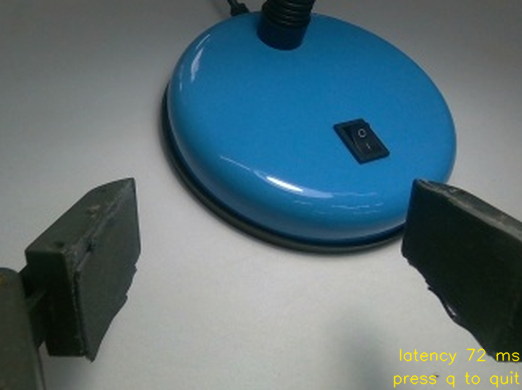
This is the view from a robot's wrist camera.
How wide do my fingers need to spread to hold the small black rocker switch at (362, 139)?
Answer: Around 0.8 in.
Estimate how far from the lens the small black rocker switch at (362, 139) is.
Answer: Around 5.8 in.
